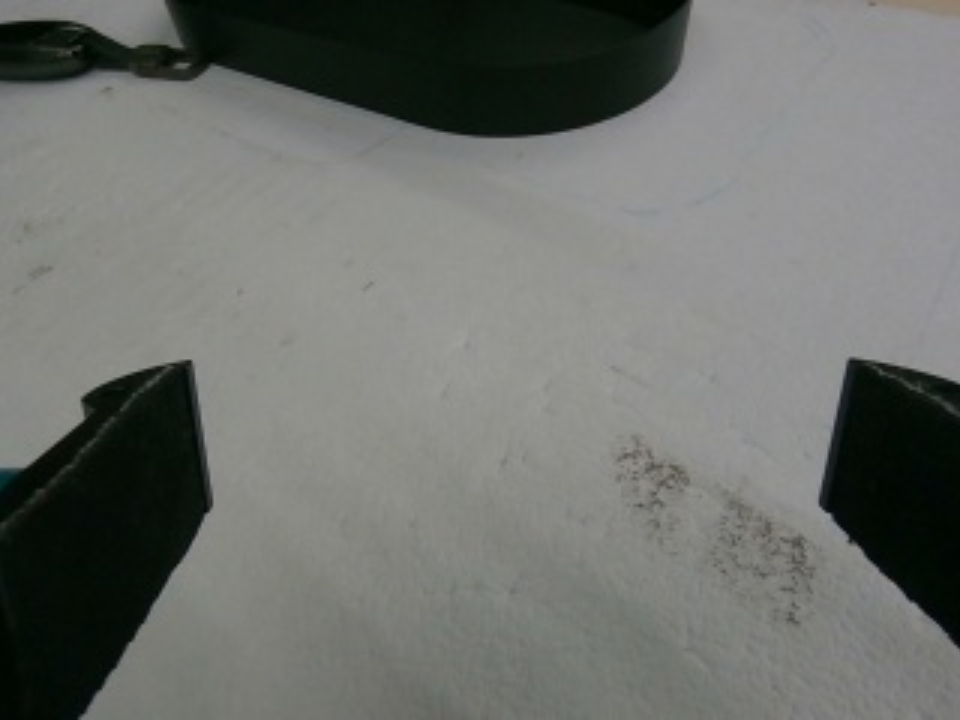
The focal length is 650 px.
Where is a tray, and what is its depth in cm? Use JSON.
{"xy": [439, 70], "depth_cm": 25.5}
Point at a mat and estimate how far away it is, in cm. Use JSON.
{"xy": [721, 526], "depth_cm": 14.8}
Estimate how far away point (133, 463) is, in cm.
7.4
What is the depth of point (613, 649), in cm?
13.3
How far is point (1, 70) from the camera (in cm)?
35.0
